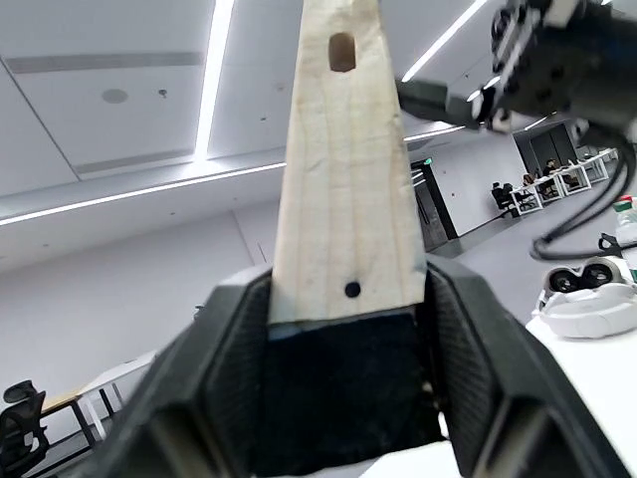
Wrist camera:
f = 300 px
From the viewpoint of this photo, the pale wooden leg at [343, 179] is 0.093 meters away.
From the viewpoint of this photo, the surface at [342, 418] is 0.076 meters away.
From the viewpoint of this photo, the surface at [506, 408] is 0.052 meters away.
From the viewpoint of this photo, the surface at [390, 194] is 0.090 meters away.
